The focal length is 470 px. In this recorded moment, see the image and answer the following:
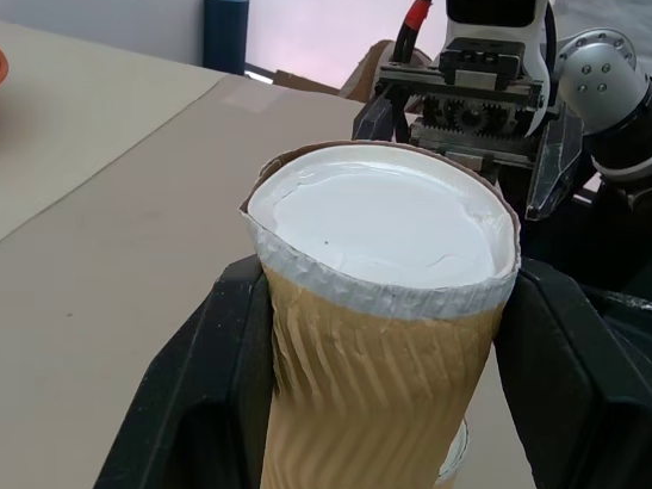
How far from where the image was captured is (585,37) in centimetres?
27.8

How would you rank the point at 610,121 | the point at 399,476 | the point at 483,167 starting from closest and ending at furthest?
1. the point at 399,476
2. the point at 483,167
3. the point at 610,121

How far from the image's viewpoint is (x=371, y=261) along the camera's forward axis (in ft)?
0.242

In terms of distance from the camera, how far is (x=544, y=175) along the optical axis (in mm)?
167

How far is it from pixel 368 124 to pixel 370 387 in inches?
5.49

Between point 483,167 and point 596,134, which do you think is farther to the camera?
point 596,134

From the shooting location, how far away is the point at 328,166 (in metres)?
0.106

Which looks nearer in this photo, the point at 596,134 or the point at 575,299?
the point at 575,299

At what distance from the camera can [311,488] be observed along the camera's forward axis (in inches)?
3.48

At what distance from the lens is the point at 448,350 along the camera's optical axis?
7.3 centimetres

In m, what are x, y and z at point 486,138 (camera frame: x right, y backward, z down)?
(0.079, -0.228, -0.052)

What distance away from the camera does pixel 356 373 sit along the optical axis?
0.242ft

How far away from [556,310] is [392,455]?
38mm

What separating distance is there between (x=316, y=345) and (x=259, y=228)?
0.021 m

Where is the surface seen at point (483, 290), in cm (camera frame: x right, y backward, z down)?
(2.4, -7.2, 0.7)

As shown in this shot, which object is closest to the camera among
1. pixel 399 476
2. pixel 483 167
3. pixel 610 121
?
pixel 399 476

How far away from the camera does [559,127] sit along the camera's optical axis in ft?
0.622

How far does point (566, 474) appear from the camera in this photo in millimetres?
65

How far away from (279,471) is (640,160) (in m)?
0.330

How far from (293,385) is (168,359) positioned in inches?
0.90

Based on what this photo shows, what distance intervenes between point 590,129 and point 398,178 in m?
0.263

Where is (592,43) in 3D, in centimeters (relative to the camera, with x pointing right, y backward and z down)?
(16.2, -27.5, -12.2)
